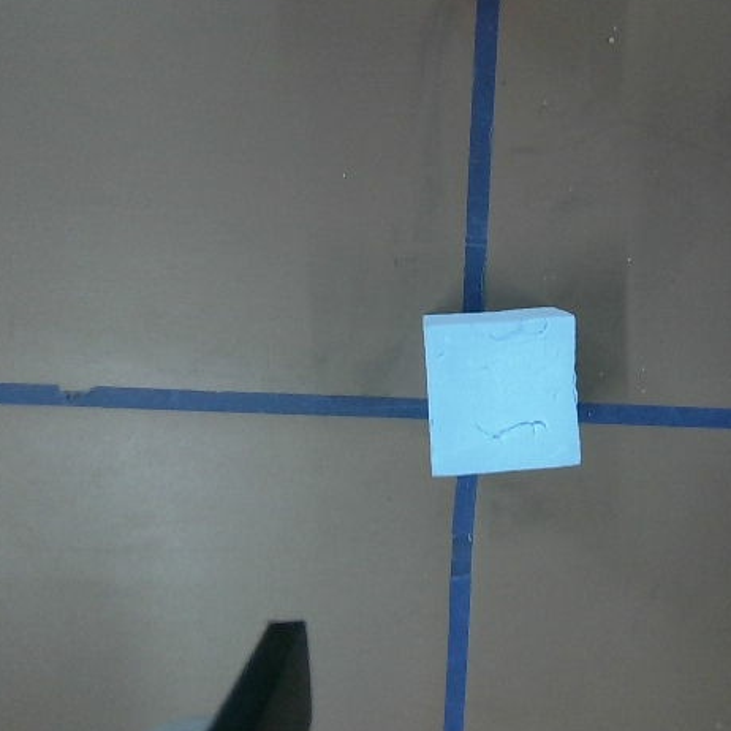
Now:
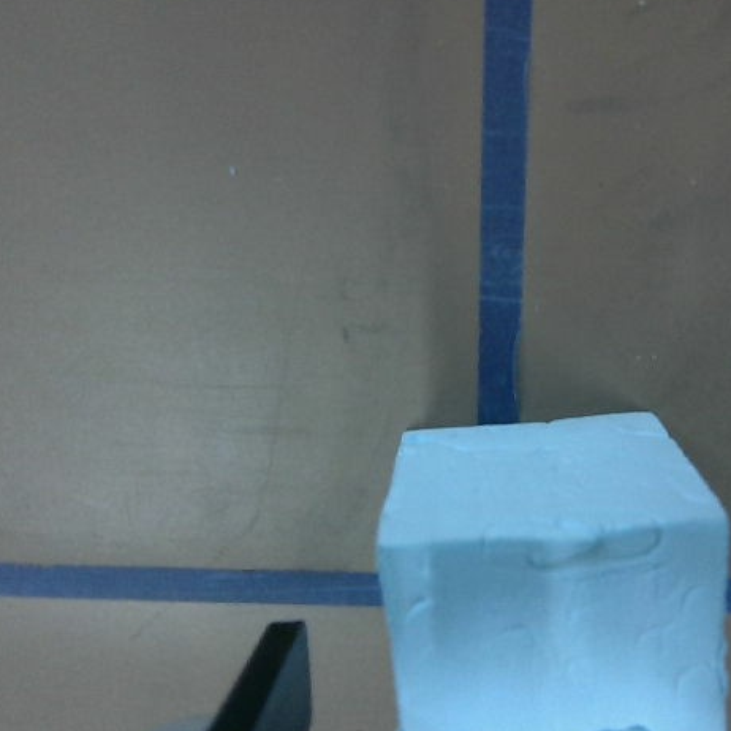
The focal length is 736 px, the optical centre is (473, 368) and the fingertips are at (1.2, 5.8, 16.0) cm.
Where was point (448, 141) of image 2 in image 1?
[452, 165]
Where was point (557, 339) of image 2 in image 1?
[504, 267]
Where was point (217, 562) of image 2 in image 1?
[318, 391]
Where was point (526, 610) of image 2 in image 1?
[488, 359]
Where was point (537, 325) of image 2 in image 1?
[494, 258]
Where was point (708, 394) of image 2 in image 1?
[580, 299]
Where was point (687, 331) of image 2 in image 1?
[570, 263]
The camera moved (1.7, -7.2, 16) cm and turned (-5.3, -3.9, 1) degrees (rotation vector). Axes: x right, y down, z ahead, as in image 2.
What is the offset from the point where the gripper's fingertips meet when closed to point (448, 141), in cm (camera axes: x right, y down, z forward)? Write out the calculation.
In image 1: (452, 165)
Lens distortion: small
Without the rotation = (452, 165) rotated by (5.3, 3.9, -1) degrees = (498, 90)
Shift in y = 90 - 141 = -51 px
Pixels from centre = 90 - 368 = -278 px
Depth = (focal length * move down - pixels from centre * move ahead) / shift = (736 * (-7.2) - (-278) * 16) / (-51) = (-5299.2 - (-4448)) / (-51) = -851.2 / (-51) = 16.7 cm
Right of the camera = (x - centre x) * depth / focal length = (448 - 473) * 16.7 / 736 = -0.6 cm
Down from the camera = (y - centre y) * depth / focal length = (141 - 368) * 16.7 / 736 = -5.2 cm
Offset = (right, down, depth) - fingertips = (-0.6, -5.2, 16.7) - (1.2, 5.8, 16.0) = (-1.8, -11.0, 0.7) cm
Is that point where the fingertips would close? no
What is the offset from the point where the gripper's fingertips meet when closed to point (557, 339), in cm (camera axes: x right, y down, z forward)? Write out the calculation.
In image 1: (504, 267)
Lens distortion: small
Without the rotation = (504, 267) rotated by (5.3, 3.9, -1) degrees = (553, 195)
Shift in y = 195 - 339 = -144 px
Pixels from centre = 195 - 368 = -173 px
Depth = (focal length * move down - pixels from centre * move ahead) / shift = (736 * (-7.2) - (-173) * 16) / (-144) = (-5299.2 - (-2768)) / (-144) = -2531.2 / (-144) = 17.6 cm
Right of the camera = (x - centre x) * depth / focal length = (557 - 473) * 17.6 / 736 = 2.0 cm
Down from the camera = (y - centre y) * depth / focal length = (339 - 368) * 17.6 / 736 = -0.7 cm
Offset = (right, down, depth) - fingertips = (2.0, -0.7, 17.6) - (1.2, 5.8, 16.0) = (0.8, -6.5, 1.6) cm
Is that point where the fingertips would close? no
